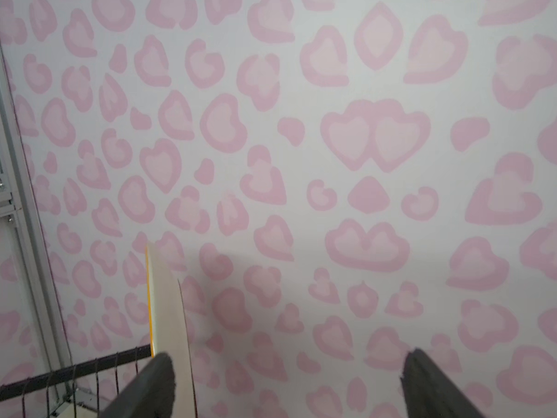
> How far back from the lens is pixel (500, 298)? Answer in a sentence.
It's roughly 351 millimeters from the lens.
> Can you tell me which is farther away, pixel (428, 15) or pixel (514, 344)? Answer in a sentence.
Pixel (514, 344) lies farther out.
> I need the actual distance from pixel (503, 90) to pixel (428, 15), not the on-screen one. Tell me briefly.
About 104 millimeters, straight-line.
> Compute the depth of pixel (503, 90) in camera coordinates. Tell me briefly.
Looks like 301 millimeters.
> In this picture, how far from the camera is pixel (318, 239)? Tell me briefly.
Maybe 412 millimeters.
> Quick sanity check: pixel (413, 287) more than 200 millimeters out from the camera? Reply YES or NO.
YES
